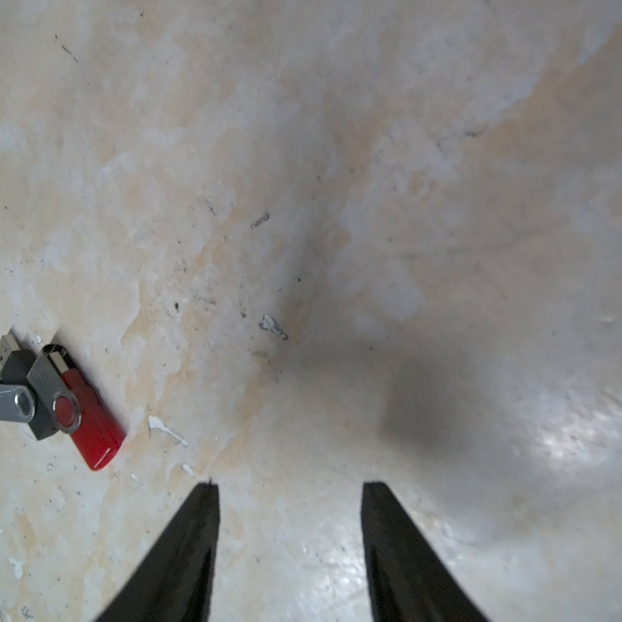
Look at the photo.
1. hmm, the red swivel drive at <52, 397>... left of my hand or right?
left
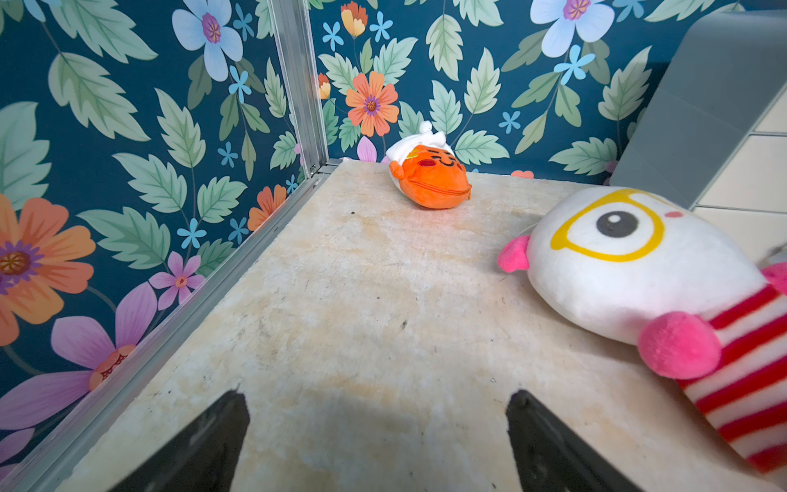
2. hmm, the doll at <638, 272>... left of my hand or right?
right
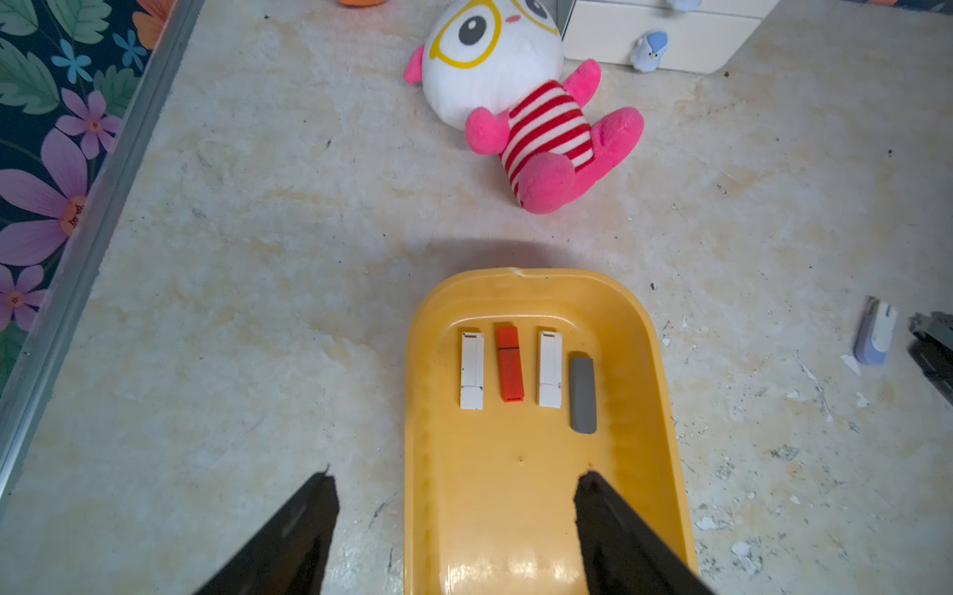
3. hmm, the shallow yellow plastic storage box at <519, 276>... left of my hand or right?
right
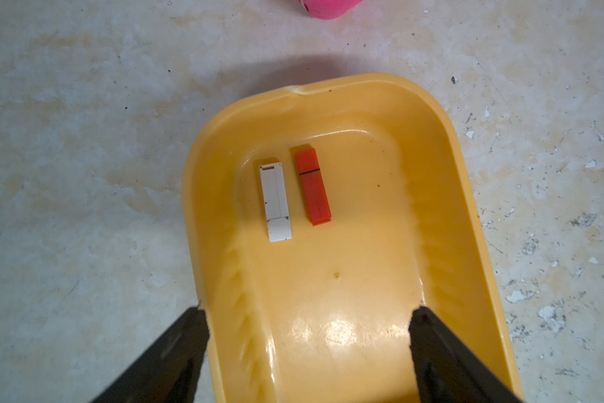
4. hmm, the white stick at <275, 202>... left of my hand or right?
left
